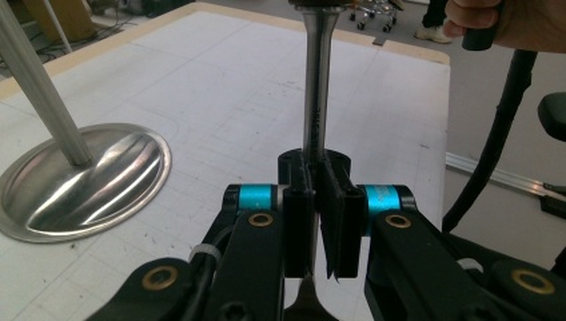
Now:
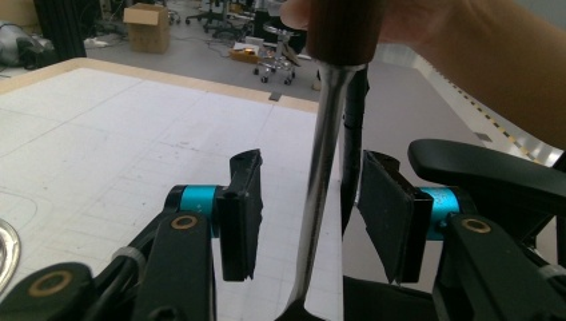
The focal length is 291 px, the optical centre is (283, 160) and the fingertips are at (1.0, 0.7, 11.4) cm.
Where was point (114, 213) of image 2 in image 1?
[234, 137]
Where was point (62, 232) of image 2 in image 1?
[197, 147]
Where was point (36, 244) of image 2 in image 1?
[181, 154]
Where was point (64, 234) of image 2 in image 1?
[199, 150]
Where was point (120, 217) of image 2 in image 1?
[239, 141]
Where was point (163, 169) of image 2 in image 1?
[273, 104]
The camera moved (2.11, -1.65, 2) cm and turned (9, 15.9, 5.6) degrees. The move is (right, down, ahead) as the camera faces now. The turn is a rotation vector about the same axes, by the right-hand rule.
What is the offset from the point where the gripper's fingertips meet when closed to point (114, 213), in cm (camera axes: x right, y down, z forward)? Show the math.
In image 1: (234, 137)
Lens distortion: small, but the shift is too small to rely on once the turn is undone
Depth ≈ 27.2 cm
Right of the camera ≈ -16.0 cm
Down from the camera ≈ 5.0 cm
Offset = (right, down, depth) - fingertips = (-16.0, 5.0, 27.2) - (1.0, 0.7, 11.4) = (-17.0, 4.3, 15.8) cm
Between the fingers? no
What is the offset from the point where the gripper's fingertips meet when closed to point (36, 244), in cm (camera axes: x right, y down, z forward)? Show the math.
In image 1: (181, 154)
Lens distortion: small
Corrected for the turn = (181, 154) rotated by (-9, -15.9, -5.6) degrees = (78, 219)
Parallax in x = 78 - 36 = 42 px
Pixels from centre = 78 - 283 = -205 px
Depth = (focal length · move right - pixels from centre · move ahead) / parallax = (291 · 2.11 - (-205) · 2) / 42 = (614.01 - (-410)) / 42 = 1024.01 / 42 = 24.4 cm
Right of the camera ≈ -20.9 cm
Down from the camera ≈ 7.1 cm
Offset = (right, down, depth) - fingertips = (-20.9, 7.1, 24.4) - (1.0, 0.7, 11.4) = (-21.9, 6.4, 13.0) cm
Between the fingers? no
